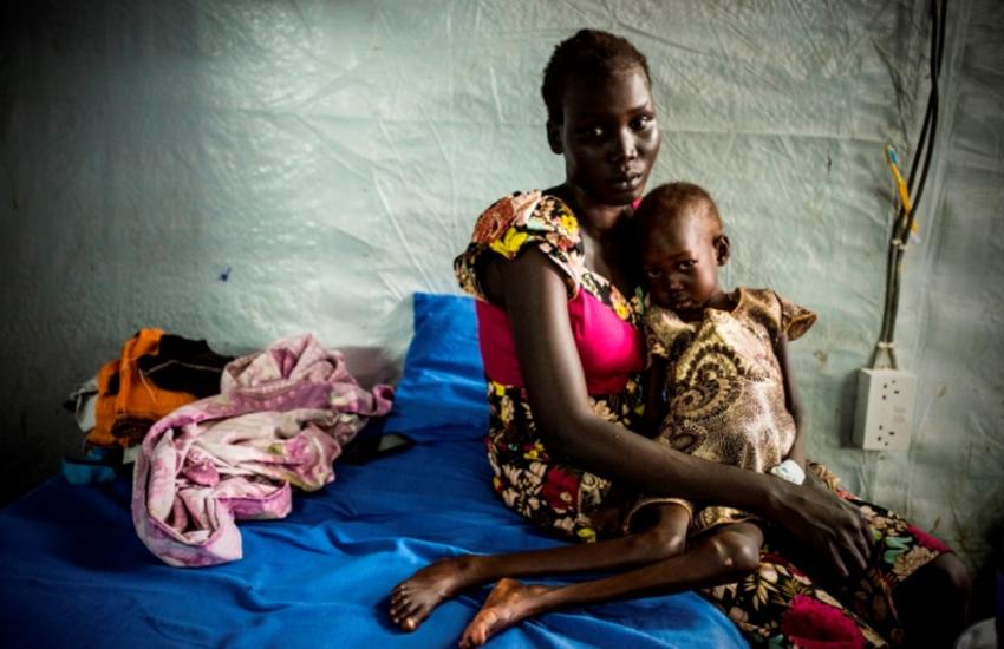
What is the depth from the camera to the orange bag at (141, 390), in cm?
150.9
